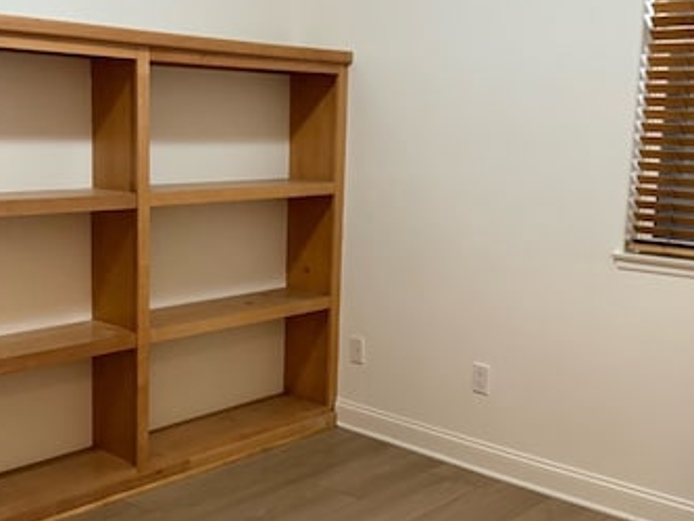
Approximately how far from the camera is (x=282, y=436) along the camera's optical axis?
3594 mm

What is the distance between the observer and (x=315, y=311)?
3804mm

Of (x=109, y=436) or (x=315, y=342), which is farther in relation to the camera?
(x=315, y=342)

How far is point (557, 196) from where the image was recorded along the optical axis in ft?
10.4

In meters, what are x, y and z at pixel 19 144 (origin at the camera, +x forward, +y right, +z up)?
(2.91, -1.03, 0.37)

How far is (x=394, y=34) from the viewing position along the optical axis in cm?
355

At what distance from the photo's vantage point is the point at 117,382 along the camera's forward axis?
312 centimetres

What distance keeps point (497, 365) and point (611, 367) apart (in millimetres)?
422

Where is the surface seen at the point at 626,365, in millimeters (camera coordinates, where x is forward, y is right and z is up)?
(3083, 885, -336)

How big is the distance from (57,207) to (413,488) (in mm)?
1521

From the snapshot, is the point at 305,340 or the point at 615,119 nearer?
the point at 615,119

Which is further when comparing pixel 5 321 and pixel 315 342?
pixel 315 342

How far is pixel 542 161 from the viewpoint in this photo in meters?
3.21

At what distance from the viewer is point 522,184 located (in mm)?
3266

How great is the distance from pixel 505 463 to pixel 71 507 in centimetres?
150

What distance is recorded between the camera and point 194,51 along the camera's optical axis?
9.91 feet

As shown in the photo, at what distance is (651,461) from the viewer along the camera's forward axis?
3.05m

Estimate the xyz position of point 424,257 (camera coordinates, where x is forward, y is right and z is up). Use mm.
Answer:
(3550, 283, 11)

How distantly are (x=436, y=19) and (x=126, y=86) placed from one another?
1175mm

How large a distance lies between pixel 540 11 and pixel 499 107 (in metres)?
0.34

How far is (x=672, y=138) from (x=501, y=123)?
1.93 feet
